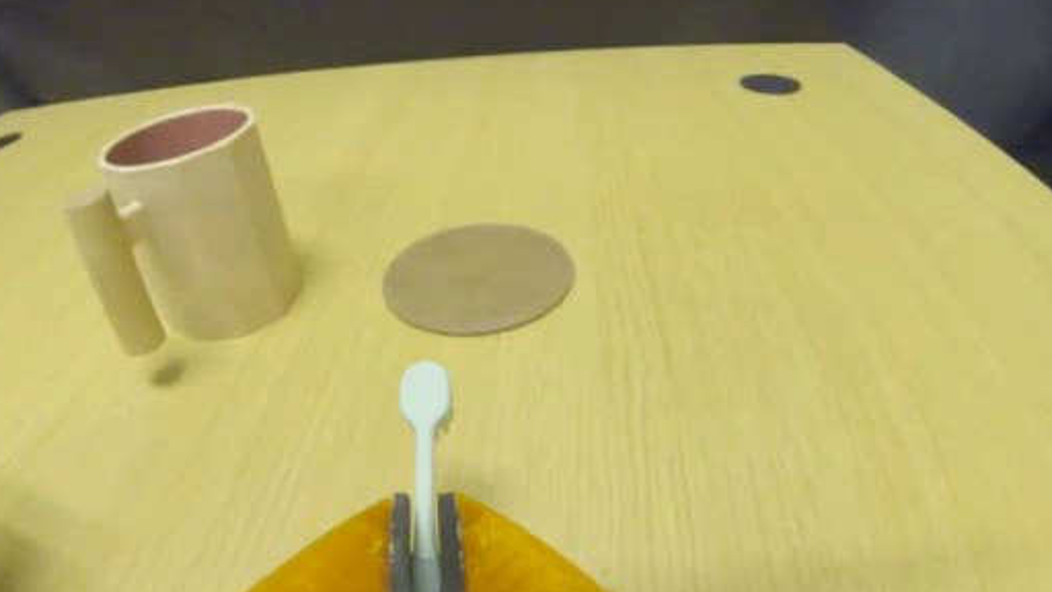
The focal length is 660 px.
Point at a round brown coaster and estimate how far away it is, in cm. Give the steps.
Position in the image: (481, 278)
Opposite edges: (385, 279), (572, 279)
Apparent size = 572 - 385 = 187 px
Physical size ≈ 8.6 cm
Depth = focal length × physical size / apparent size = 660 × 8.6 / 187 = 30.4 cm
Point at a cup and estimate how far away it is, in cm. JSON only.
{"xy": [179, 216], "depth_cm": 24.7}
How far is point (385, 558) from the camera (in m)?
0.111
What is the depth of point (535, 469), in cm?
19.0
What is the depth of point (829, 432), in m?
0.177
